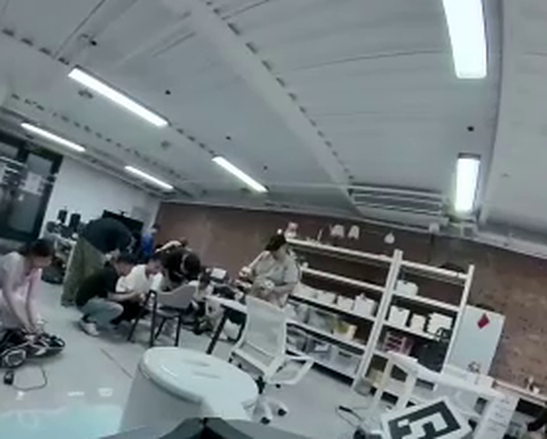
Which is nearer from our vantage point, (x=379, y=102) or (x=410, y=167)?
(x=379, y=102)

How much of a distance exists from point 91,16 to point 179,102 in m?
1.532

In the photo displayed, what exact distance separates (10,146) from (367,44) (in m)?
5.266

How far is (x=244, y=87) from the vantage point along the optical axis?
306.4 cm

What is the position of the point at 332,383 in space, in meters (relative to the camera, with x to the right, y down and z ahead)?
(0.863, 2.123, 3.616)

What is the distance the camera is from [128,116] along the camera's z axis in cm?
403.7

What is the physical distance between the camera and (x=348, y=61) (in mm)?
2416

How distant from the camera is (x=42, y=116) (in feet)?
13.123

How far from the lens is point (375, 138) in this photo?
3.431m

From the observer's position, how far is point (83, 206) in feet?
14.084

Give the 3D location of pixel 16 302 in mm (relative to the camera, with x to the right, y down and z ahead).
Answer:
(-1848, 565, 1570)

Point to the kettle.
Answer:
(189, 385)

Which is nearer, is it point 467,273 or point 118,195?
point 467,273

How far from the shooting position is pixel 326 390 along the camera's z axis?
10.631 ft

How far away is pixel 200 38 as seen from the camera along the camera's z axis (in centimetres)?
243.4

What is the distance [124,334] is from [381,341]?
3.361m

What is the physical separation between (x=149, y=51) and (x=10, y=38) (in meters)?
1.720

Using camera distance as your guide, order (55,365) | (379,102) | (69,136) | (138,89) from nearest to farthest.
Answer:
(55,365), (379,102), (138,89), (69,136)
